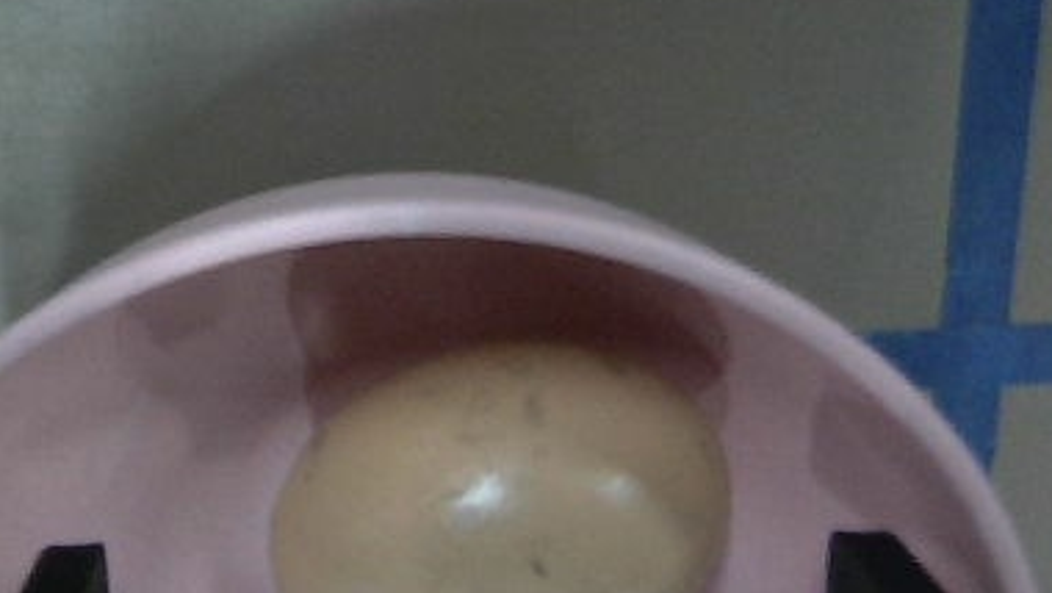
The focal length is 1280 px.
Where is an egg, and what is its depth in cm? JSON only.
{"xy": [499, 516], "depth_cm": 15.9}
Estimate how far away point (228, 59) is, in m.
0.17
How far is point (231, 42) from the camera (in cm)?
17.1
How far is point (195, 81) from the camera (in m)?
0.17
